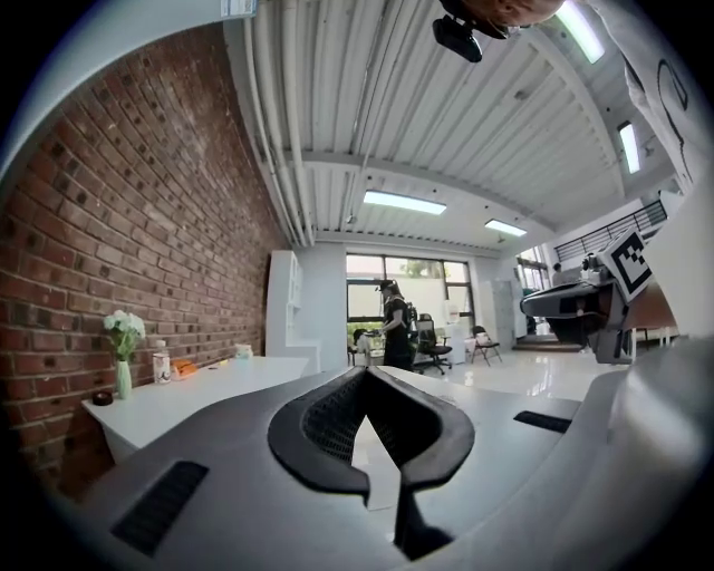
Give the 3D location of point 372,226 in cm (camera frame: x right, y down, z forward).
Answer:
(20.8, -117.7, 340.8)

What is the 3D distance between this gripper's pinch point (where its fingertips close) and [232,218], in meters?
1.545

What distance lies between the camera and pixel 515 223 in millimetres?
2906

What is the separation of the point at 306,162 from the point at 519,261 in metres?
6.049

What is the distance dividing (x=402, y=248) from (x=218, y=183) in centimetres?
368.5

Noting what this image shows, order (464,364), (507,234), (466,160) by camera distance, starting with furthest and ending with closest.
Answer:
1. (507,234)
2. (464,364)
3. (466,160)

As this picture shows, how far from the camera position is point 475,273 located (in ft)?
13.455

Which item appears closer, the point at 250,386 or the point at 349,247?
the point at 250,386

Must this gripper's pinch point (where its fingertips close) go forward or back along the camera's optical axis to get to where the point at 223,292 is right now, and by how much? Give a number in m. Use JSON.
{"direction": "forward", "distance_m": 0.950}

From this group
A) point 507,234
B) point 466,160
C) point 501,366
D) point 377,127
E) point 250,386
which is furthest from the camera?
point 507,234

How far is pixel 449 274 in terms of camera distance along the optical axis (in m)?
4.177

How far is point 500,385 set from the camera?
69.05 inches

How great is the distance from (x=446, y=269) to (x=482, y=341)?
2.005 meters

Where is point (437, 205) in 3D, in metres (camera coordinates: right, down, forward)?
(1.046, -1.077, 2.109)

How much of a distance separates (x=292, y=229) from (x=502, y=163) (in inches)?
131.24

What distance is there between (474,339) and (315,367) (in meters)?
3.344

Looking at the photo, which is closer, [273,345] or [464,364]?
[273,345]

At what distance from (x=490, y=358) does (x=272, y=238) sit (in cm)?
483.9

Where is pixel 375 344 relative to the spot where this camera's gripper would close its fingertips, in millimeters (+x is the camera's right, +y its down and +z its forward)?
(288, 1288, 3508)

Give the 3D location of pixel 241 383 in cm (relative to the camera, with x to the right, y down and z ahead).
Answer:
(-57.6, 47.7, 64.1)

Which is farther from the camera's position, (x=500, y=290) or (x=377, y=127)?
(x=500, y=290)

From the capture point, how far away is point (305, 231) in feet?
9.721

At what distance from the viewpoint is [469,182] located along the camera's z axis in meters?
2.077

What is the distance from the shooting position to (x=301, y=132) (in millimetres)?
1400

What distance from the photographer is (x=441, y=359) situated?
10.335 ft

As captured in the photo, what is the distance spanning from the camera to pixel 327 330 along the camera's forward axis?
3.067 metres

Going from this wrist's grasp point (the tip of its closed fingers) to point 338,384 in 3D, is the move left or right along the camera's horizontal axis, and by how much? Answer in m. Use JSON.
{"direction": "left", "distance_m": 0.020}
